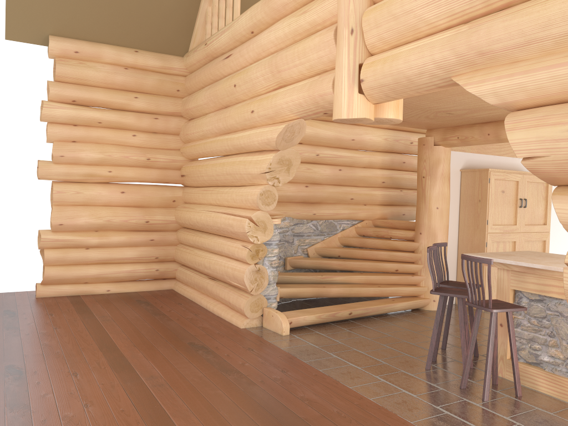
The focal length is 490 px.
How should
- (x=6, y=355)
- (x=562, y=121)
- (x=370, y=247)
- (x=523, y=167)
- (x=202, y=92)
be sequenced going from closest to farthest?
(x=562, y=121) < (x=6, y=355) < (x=202, y=92) < (x=370, y=247) < (x=523, y=167)

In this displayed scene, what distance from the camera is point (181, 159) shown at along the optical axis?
928 cm

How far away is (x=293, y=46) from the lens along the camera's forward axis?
18.8 ft

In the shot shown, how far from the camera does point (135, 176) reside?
897 centimetres

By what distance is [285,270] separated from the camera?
848 centimetres

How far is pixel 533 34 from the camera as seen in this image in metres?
3.13

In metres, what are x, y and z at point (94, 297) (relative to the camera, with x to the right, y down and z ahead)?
(-3.24, 1.45, 8.42)

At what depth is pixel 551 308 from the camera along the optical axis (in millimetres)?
4755

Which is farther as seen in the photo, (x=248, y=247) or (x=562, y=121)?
(x=248, y=247)

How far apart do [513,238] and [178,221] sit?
6.00 metres

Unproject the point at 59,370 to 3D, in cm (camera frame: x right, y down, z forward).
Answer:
(-226, 159, 496)

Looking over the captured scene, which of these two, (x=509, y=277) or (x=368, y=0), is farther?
(x=509, y=277)

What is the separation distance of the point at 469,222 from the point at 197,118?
5.08 meters

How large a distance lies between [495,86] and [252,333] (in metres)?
4.40

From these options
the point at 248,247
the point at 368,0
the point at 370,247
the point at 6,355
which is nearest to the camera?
the point at 368,0

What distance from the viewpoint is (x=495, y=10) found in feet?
11.6

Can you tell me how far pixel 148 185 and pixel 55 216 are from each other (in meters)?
1.70

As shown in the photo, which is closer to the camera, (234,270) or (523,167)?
(234,270)

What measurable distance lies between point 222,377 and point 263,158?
114 inches

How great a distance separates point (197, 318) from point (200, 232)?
181cm

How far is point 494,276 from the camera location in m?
8.47

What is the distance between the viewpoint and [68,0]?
7.91 m

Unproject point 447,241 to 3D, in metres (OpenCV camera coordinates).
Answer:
(2.77, 0.48, 8.35)
